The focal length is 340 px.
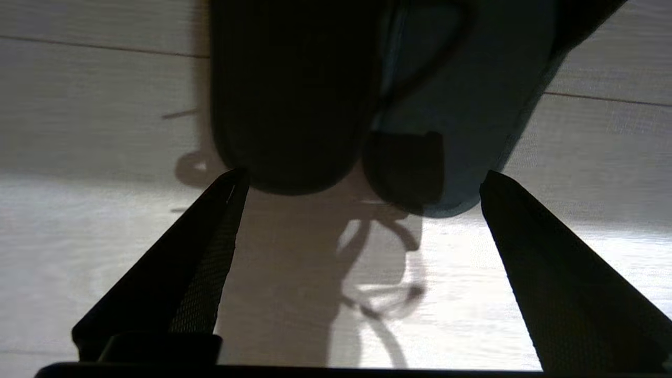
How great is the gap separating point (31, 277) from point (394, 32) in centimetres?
25.5

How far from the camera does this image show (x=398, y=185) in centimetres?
18.9

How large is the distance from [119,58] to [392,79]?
0.140 meters

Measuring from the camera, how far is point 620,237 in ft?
0.686

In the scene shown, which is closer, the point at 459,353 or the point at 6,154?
the point at 6,154

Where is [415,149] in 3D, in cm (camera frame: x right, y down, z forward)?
(4.2, -2.4, 18.4)

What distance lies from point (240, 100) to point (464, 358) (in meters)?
0.219

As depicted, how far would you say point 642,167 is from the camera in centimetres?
19.6

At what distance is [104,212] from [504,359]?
274 millimetres

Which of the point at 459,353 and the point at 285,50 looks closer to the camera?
the point at 285,50

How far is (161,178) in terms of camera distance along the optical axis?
190mm

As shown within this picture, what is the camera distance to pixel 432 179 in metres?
0.187

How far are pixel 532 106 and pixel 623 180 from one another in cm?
7.7

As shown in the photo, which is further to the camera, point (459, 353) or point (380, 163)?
point (459, 353)

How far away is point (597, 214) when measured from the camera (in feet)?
0.671

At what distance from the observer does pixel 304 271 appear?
0.210m

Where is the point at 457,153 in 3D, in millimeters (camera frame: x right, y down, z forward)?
(64, -21, 183)

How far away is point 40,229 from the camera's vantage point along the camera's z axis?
19.7cm

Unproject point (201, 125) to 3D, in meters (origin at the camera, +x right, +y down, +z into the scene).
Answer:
(-0.074, -0.036, 0.183)

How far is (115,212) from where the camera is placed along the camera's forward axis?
19.6 cm
